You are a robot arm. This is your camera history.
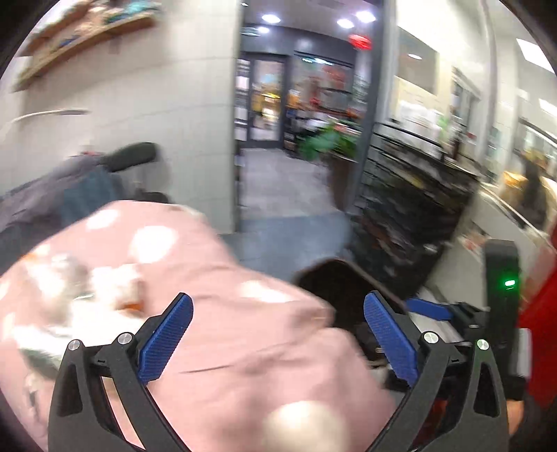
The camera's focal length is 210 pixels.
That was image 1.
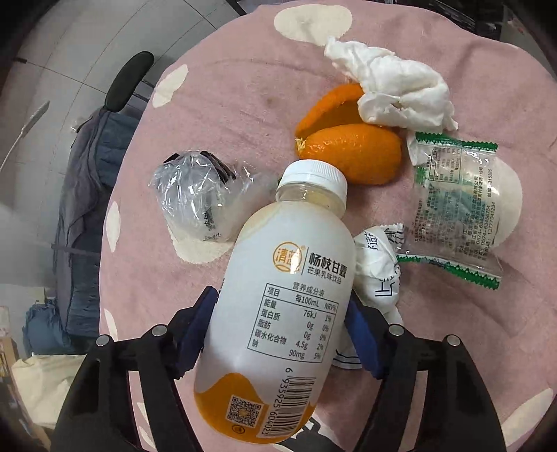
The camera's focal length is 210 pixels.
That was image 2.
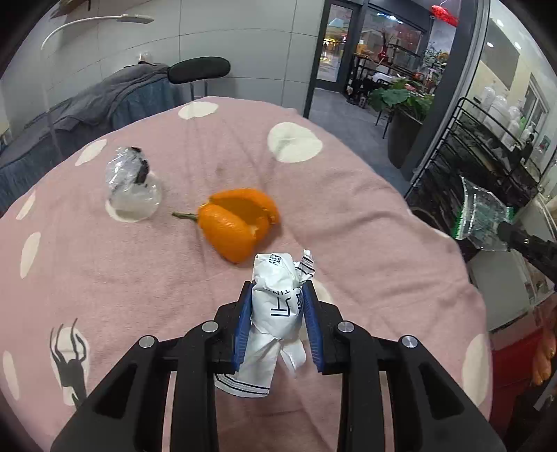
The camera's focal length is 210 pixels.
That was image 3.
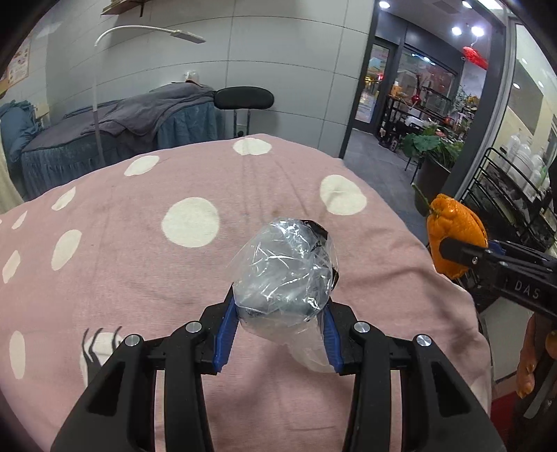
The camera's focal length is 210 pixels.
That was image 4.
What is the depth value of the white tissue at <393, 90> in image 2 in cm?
Depth: 7.2 cm.
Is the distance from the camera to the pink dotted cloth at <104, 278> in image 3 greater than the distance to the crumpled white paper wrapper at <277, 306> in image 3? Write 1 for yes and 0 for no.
1
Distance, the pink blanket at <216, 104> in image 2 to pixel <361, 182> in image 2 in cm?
Approximately 12.8 cm.
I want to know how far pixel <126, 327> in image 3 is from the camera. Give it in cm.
Maybe 11.8 cm.
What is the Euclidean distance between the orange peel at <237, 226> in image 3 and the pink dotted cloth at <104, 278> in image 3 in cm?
I get 13.0 cm.
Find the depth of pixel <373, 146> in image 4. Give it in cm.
Its depth is about 317.0 cm.
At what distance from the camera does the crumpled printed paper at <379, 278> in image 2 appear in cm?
9.0 cm from the camera.
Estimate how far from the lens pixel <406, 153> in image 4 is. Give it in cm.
Maybe 176.5 cm.
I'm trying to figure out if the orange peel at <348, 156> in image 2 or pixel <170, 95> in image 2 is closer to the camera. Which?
The orange peel at <348, 156> in image 2, I think.
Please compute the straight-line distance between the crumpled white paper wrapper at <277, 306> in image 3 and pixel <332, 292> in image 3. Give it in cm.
They're about 8.0 cm apart.
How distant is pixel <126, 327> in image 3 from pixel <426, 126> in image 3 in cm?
Looks like 177.5 cm.
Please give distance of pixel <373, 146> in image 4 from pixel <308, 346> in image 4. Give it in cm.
Best guess: 376.1 cm.
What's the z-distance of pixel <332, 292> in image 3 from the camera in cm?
16.1 cm from the camera.
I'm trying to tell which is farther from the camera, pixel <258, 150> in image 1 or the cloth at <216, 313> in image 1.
The farther one is pixel <258, 150> in image 1.
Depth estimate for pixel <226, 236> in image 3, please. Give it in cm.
17.0 cm, roughly.
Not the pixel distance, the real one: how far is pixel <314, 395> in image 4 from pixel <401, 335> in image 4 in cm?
~9.4 cm
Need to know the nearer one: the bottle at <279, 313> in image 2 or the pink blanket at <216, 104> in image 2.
The bottle is the nearer one.
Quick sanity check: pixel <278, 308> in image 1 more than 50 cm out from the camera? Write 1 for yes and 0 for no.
0
